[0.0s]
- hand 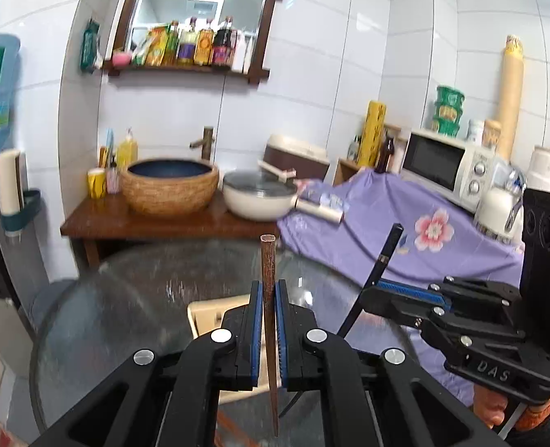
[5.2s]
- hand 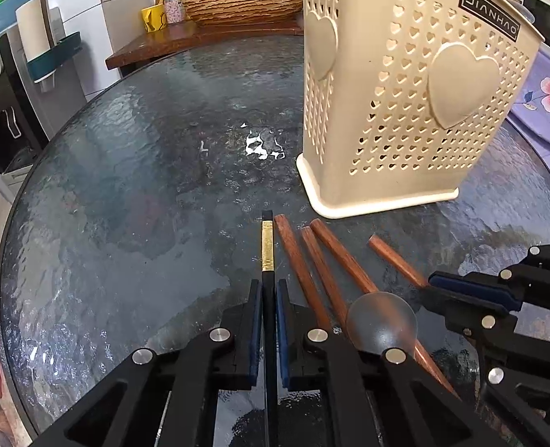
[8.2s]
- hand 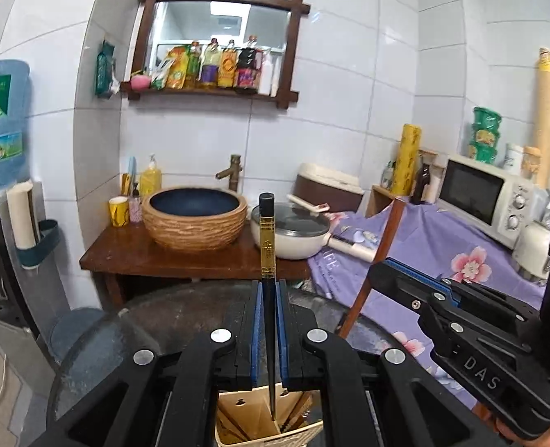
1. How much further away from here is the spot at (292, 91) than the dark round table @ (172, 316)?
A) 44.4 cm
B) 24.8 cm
A
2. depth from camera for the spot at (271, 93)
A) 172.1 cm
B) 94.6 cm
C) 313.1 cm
B
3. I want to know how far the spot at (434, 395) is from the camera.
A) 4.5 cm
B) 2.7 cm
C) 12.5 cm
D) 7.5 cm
A
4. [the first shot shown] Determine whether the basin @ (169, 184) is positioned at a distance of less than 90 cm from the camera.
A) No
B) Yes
B
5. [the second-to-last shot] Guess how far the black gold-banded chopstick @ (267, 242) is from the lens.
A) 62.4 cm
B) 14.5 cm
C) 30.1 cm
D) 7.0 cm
B
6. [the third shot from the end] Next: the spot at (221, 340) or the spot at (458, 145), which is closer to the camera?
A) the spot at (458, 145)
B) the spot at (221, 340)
B
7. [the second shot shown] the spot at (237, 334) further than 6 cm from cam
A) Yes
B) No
A
